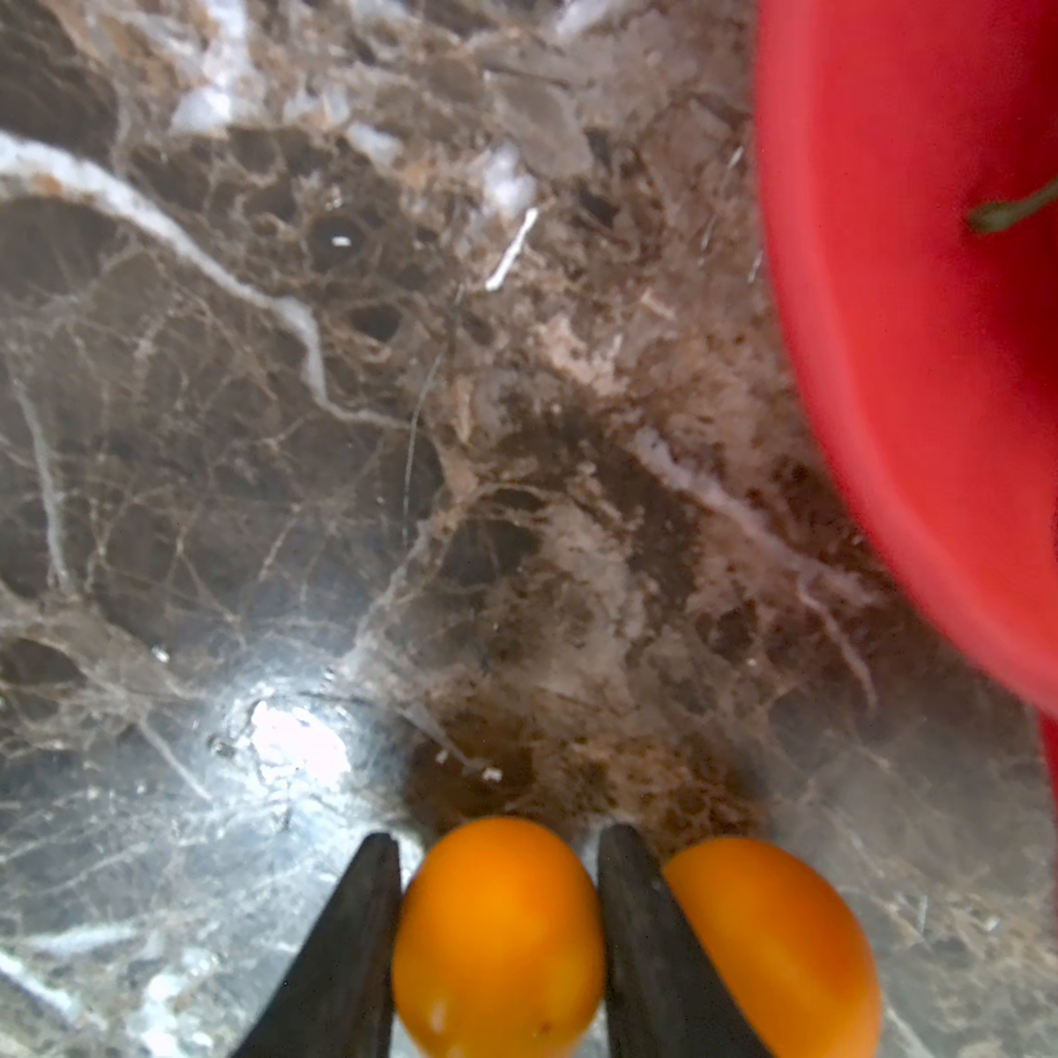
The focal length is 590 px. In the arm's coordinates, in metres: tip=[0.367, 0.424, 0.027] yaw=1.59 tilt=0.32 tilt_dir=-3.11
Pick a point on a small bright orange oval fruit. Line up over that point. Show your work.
Small bright orange oval fruit: at (496, 934)
Going straight down, the gripper lands at: (503, 864)
Error right in the picture ~ -0.001 m
Error up in the picture ~ 0.003 m
Picture right, in the arm's axes = (cos(yaw), sin(yaw)) = (cos(1.59), sin(1.59)) = (-0.019, 1.000)
Picture up, in the arm's axes = (-sin(yaw), cos(yaw)) = (-1.000, -0.019)
Move = error right * picture right + error up * picture up = -0.001 * (-0.019, 1.000) + 0.003 * (-1.000, -0.019) = (-0.003, -0.001) m
New position = tip + move = (0.367, 0.424) + (-0.003, -0.001) = (0.364, 0.423) m
Distance to move = sqrt((-0.003)**2 + (-0.001)**2) = 0.003 m
Lined up to begin with (within 0.02 m)? 0.003 < 0.02, so yes
